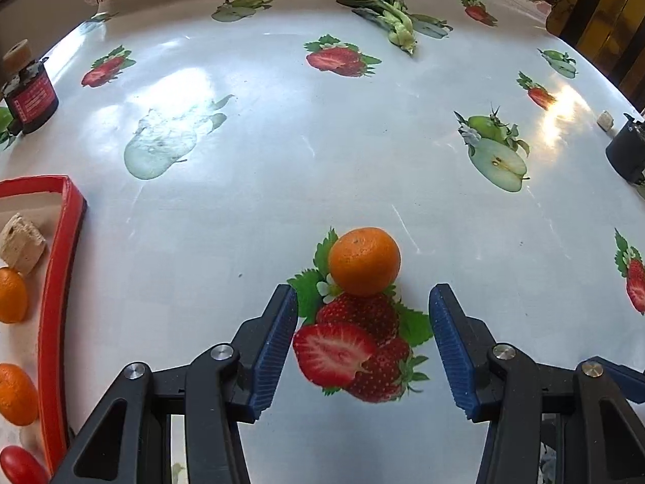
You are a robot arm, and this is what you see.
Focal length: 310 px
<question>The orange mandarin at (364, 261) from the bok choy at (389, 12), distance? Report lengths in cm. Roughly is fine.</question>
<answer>~34 centimeters.</answer>
